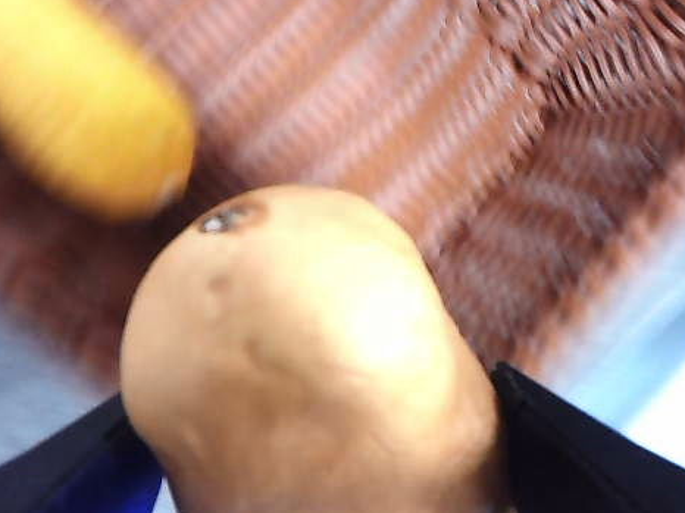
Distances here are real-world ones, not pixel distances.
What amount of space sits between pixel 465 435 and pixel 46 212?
17.1 centimetres

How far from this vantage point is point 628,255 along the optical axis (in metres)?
0.25

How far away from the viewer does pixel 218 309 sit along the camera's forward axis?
0.10 m

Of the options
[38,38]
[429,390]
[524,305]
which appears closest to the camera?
[429,390]

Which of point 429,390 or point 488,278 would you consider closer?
point 429,390

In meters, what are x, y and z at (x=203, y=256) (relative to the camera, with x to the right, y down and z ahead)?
(-0.021, 0.000, 0.103)

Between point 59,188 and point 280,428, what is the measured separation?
0.16 meters

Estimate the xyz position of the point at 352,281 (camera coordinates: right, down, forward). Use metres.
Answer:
(0.001, 0.004, 0.100)

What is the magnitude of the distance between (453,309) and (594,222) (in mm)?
64

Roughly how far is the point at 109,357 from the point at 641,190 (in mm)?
203

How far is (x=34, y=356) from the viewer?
0.986 feet

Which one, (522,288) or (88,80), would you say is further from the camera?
(522,288)

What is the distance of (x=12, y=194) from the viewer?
0.719ft

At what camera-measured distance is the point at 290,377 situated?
9.8 cm

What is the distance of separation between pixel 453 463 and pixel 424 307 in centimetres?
2.6

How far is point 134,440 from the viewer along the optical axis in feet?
0.38

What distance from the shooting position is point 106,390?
12.3 cm

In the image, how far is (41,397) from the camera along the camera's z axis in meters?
0.30

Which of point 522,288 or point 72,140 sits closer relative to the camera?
point 72,140

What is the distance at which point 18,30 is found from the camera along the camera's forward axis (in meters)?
0.20

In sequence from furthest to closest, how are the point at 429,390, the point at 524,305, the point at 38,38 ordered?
1. the point at 524,305
2. the point at 38,38
3. the point at 429,390

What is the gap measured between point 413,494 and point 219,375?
0.04 metres

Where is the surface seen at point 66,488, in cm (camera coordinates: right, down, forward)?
(-4.3, 3.6, 10.5)
